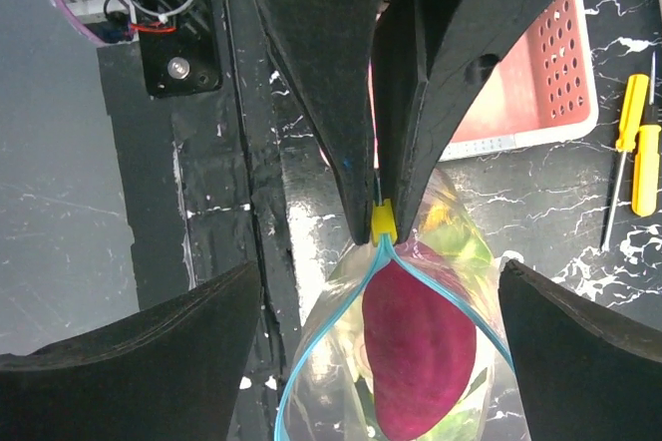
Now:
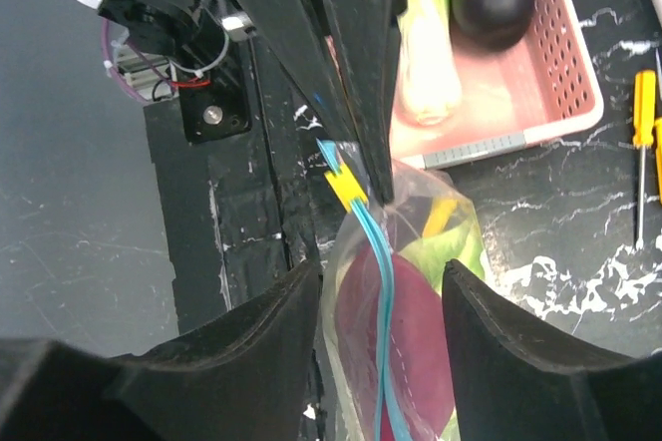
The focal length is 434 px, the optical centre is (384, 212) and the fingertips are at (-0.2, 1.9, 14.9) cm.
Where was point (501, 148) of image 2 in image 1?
[491, 150]
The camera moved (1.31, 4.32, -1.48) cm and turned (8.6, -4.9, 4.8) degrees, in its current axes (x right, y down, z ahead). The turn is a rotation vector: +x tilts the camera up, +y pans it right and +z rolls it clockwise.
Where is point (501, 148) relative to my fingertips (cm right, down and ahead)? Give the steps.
Match in image 1: (491, 150)
Lens distortion: small
Corrected for the turn = (491, 150) rotated by (-8.6, 4.9, -4.8) degrees = (527, 204)
Shift in y = 204 − 148 = 56 px
Pixels from centre = 204 − 212 = -8 px
Depth = (focal length × move down − pixels from centre × move ahead) ÷ shift = (434 × 4.32 − (-8) × (-1.48)) ÷ 56 = (1874.88 − 11.84) ÷ 56 = 1863.04 ÷ 56 = 33.3 cm
Right of the camera = (x − centre x) × depth ÷ focal length = (501 − 384) × 33.3 ÷ 434 = 9.0 cm
Down from the camera = (y − centre y) × depth ÷ focal length = (148 − 212) × 33.3 ÷ 434 = -4.9 cm
From the fingertips = (right, down, depth) − fingertips = (9.0, -4.9, 33.3) − (-0.2, 1.9, 14.9) = (9.2, -6.8, 18.4) cm
Between the fingers? no
